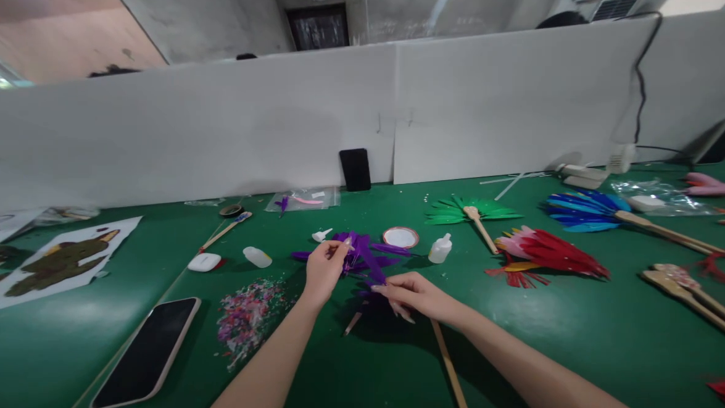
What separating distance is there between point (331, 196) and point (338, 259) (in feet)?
1.111

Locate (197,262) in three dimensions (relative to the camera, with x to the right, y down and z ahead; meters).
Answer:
(-0.345, 0.161, 0.398)

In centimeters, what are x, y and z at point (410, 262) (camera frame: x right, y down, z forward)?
(9.2, 15.0, 37.1)

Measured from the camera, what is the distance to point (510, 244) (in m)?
0.366

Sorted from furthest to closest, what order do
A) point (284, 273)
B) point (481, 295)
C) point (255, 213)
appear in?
point (255, 213), point (284, 273), point (481, 295)

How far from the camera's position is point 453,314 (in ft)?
0.705

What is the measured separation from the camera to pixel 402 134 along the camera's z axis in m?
0.502

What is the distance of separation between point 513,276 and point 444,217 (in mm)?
194

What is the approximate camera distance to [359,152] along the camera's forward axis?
53.4 centimetres

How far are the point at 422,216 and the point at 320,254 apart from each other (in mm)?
286

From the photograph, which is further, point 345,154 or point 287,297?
point 345,154

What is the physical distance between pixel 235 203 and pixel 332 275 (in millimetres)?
521

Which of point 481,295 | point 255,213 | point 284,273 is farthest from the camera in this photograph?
point 255,213

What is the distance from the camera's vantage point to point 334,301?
31.8 centimetres

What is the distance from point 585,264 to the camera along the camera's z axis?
32.3 cm

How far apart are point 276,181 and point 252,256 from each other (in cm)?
35.6

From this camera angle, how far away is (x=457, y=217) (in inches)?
18.32

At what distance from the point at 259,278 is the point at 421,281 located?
30.5 centimetres

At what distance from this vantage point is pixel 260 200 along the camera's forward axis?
616 mm

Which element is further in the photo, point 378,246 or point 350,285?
point 378,246

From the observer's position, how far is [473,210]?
46.3 cm

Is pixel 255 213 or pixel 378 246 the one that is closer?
pixel 378 246

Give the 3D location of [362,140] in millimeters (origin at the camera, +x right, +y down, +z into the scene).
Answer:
(-2, -217, 513)
